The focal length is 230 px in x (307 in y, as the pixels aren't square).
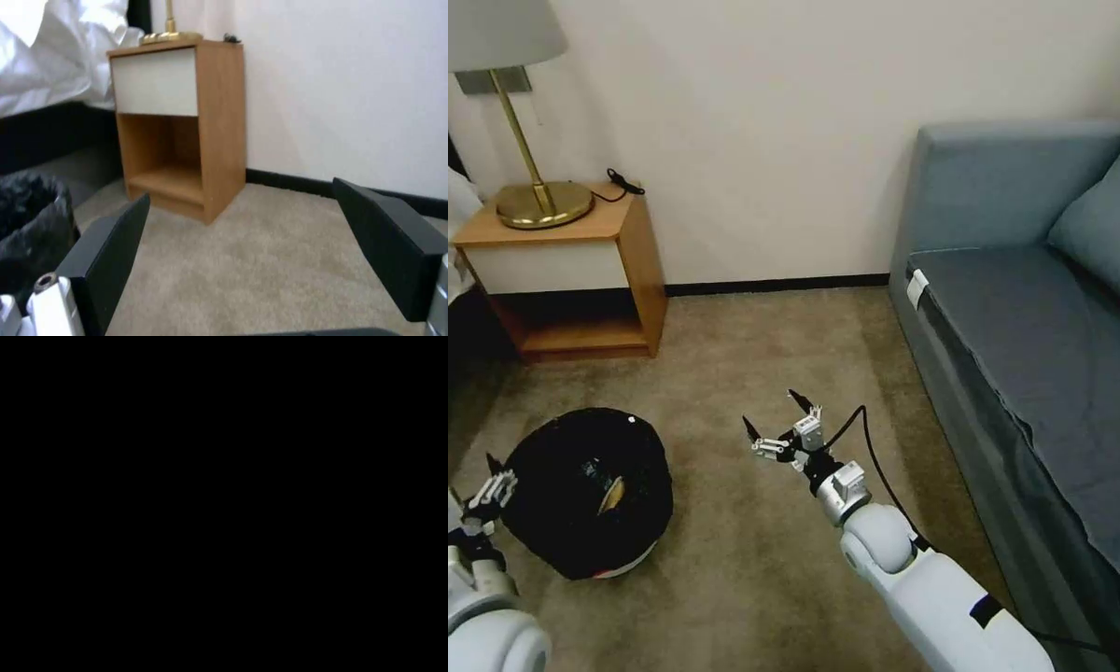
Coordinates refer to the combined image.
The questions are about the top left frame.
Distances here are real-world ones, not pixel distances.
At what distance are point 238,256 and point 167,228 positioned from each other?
0.869ft

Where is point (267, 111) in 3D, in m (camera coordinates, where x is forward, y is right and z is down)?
(0.910, 0.174, -0.158)

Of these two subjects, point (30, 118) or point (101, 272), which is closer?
point (101, 272)

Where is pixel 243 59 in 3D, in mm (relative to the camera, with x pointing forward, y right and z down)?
(909, 80, -313)

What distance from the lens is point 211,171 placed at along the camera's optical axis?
2.460ft

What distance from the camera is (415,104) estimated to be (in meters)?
0.68

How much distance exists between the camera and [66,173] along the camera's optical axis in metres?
0.86

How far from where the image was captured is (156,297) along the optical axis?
528 millimetres

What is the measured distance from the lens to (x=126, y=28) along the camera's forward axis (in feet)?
3.15

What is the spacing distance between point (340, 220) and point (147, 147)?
767 mm

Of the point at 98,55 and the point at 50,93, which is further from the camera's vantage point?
the point at 98,55

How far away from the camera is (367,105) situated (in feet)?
2.44

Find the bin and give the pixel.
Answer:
[32,224]

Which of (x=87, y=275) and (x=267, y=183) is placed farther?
(x=267, y=183)

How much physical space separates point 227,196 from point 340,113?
1.475 feet

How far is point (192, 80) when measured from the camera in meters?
0.66

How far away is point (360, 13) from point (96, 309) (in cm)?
86.5

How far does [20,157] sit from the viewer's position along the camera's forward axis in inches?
27.00
